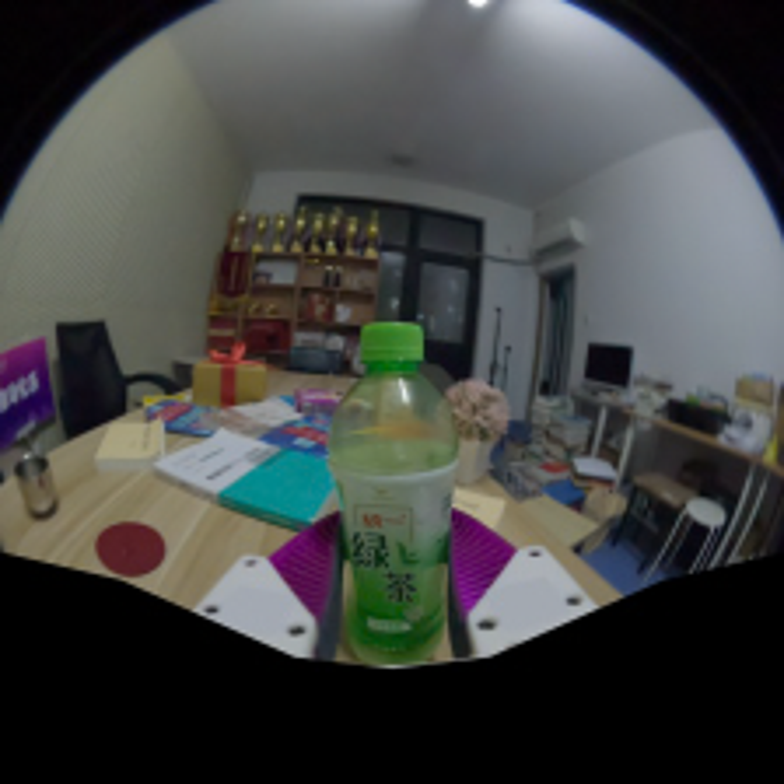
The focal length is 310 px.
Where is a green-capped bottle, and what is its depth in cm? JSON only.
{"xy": [393, 498], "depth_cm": 9.9}
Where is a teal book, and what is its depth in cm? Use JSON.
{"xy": [281, 484], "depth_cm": 34.9}
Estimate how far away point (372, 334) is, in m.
0.111
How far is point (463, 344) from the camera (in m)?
3.586
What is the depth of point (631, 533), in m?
1.311
